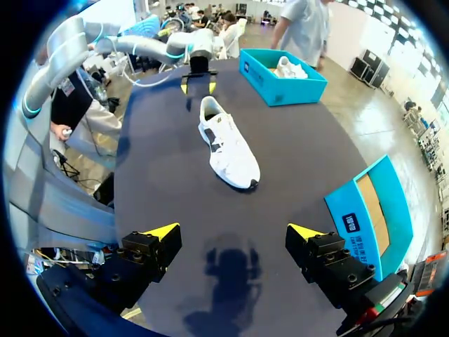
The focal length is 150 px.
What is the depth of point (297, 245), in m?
0.09
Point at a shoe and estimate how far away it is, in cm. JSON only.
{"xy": [233, 161], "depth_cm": 36.0}
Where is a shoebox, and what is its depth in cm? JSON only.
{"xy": [257, 62], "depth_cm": 48.9}
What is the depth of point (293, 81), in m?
0.45
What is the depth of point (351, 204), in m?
0.28
